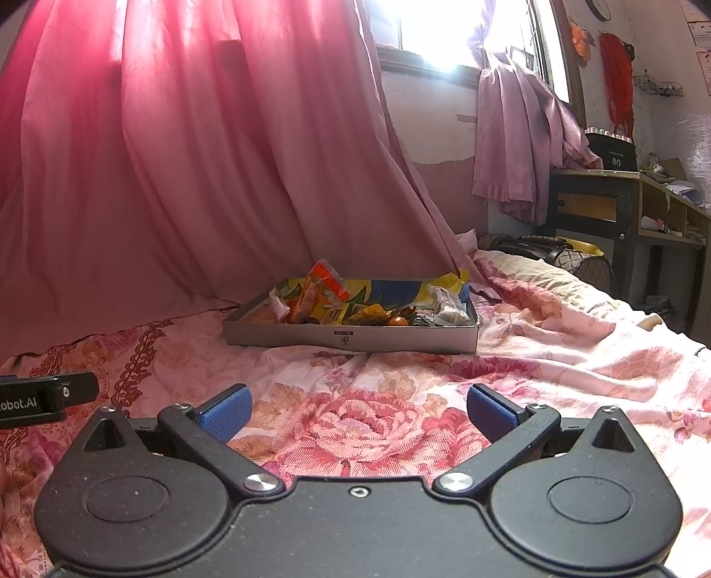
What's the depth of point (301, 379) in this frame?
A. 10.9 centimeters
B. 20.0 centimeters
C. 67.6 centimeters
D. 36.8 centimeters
D
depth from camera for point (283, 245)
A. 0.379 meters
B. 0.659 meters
B
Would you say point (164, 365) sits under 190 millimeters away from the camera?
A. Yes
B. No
B
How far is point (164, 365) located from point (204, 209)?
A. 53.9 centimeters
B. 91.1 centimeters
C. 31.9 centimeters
C
